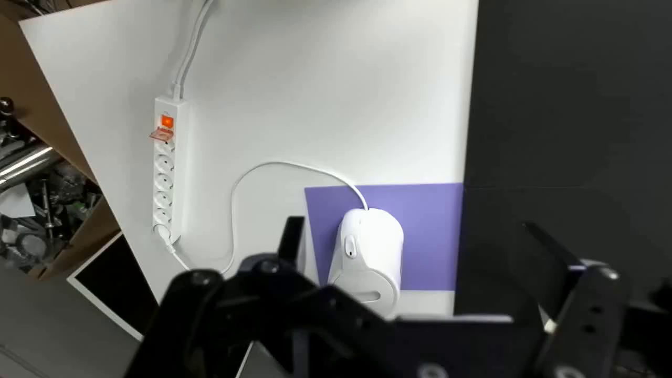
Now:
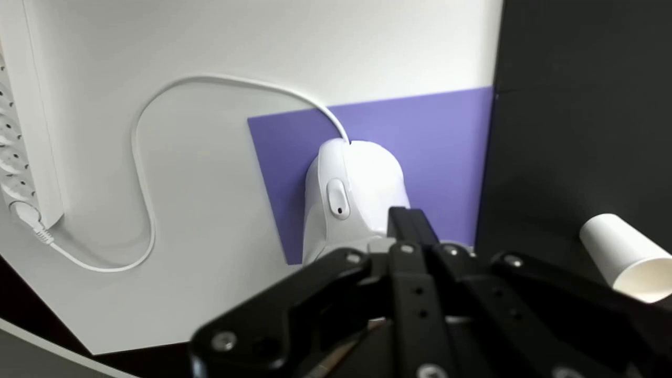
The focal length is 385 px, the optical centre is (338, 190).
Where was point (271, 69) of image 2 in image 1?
[322, 161]
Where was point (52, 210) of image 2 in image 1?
[176, 232]
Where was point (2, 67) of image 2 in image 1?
[173, 148]
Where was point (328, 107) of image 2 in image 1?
[356, 185]
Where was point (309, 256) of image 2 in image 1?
[331, 279]
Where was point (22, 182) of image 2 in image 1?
[163, 213]
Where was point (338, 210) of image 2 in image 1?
[349, 253]
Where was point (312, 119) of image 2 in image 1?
[344, 192]
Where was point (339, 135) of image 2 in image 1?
[361, 204]
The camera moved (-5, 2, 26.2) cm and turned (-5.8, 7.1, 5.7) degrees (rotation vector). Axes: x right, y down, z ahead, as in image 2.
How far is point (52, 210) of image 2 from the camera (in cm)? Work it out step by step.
Same point in image 1: (176, 232)
Lens distortion: small
Without the rotation = (176, 232) rotated by (5.8, -7.1, -5.7) degrees = (122, 213)
Parallax in x = 122 - 52 = 70 px
Pixels from centre = 122 - 338 = -216 px
Depth = (focal length * move right - pixels from centre * move ahead) / parallax = (385 * (-5) - (-216) * 26.2) / 70 = (-1925 - (-5659.2)) / 70 = 3734.2 / 70 = 53.3 cm
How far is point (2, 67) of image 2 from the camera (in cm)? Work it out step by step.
Same point in image 1: (173, 148)
Lens distortion: small
Without the rotation = (173, 148) rotated by (5.8, -7.1, -5.7) degrees = (104, 124)
Parallax in x = 104 - 2 = 102 px
Pixels from centre = 104 - 338 = -234 px
Depth = (focal length * move right - pixels from centre * move ahead) / parallax = (385 * (-5) - (-234) * 26.2) / 102 = (-1925 - (-6130.8)) / 102 = 4205.8 / 102 = 41.2 cm
